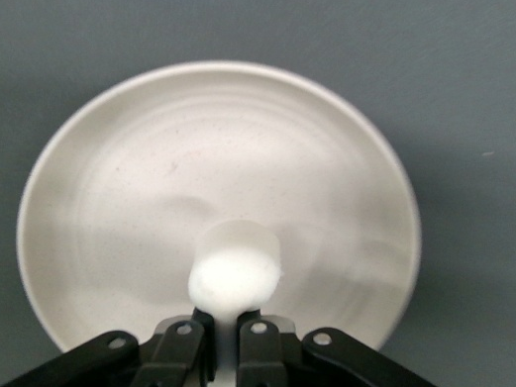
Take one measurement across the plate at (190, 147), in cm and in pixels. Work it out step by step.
True size: about 18.9 cm
Opposite edges: (19, 206), (414, 203)
Size in pixels = sqrt((414 - 19)^2 + (206 - 203)^2) = 395 px
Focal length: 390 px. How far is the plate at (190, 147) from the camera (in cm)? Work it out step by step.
Distance = focal length * true size / size in pixels = 390 * 18.9 / 395 = 18.7 cm
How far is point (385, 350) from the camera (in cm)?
24.6
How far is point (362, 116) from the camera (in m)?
0.197
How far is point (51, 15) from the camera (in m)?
0.177
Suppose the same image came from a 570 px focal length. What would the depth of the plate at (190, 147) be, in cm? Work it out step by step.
Distance = focal length * true size / size in pixels = 570 * 18.9 / 395 = 27.3 cm
